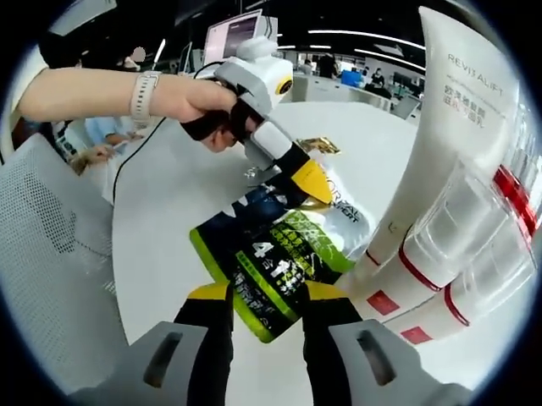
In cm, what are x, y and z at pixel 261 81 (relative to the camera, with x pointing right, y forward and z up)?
(-0.6, 13.9, 11.4)

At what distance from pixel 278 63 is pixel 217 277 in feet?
0.68

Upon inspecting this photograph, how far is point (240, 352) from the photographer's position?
8.7 cm

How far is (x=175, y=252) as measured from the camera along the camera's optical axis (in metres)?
0.14

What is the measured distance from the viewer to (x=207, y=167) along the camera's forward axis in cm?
24.6

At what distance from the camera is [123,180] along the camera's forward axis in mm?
228

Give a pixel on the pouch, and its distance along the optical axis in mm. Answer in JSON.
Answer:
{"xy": [318, 145], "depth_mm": 301}

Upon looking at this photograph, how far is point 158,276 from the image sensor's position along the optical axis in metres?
0.12

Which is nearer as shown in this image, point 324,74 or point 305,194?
point 305,194

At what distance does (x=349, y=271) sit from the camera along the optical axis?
0.13 m

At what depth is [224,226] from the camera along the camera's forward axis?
16.3cm

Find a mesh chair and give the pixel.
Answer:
(51, 271)

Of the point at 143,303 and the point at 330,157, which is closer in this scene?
the point at 143,303

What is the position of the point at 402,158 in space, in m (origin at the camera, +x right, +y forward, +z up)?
(0.291, 0.297, 0.098)

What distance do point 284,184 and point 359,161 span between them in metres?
0.17

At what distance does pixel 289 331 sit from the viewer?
9.9 centimetres

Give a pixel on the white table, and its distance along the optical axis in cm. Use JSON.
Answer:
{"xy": [186, 194], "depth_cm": 20.0}

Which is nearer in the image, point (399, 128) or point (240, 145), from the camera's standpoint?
point (240, 145)

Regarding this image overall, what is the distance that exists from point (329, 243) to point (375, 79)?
204.59 inches

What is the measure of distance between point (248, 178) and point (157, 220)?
0.12 metres

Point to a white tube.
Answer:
(449, 135)
